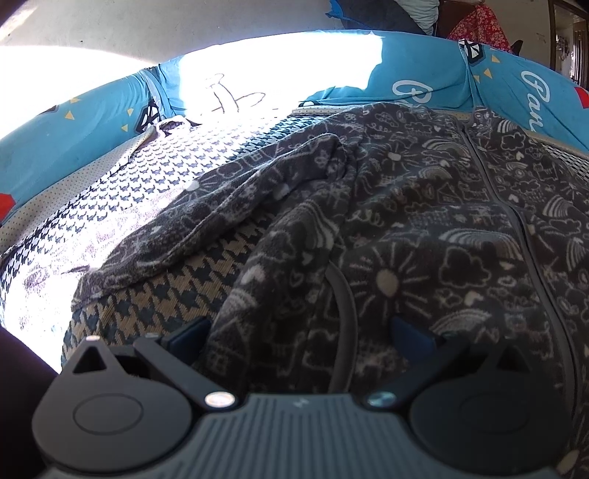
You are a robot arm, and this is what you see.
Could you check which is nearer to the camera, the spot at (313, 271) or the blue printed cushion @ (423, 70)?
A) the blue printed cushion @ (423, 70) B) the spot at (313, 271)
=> B) the spot at (313, 271)
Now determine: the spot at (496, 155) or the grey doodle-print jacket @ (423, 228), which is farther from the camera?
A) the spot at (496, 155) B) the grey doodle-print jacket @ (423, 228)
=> A) the spot at (496, 155)
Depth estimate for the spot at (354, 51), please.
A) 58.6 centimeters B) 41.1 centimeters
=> B) 41.1 centimeters
